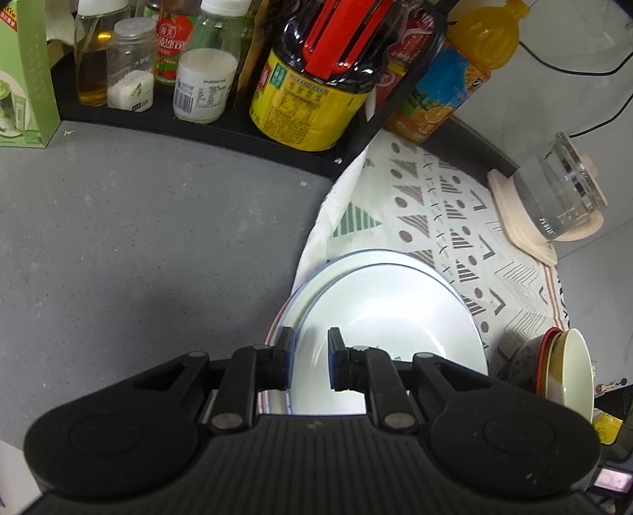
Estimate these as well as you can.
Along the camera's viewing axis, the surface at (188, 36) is 180 mm out.
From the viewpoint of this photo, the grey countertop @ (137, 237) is 192 mm away.
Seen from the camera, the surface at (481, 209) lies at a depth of 398 mm.
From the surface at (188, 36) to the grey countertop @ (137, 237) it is 178 mm.
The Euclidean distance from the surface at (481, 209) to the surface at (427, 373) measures 406 mm.
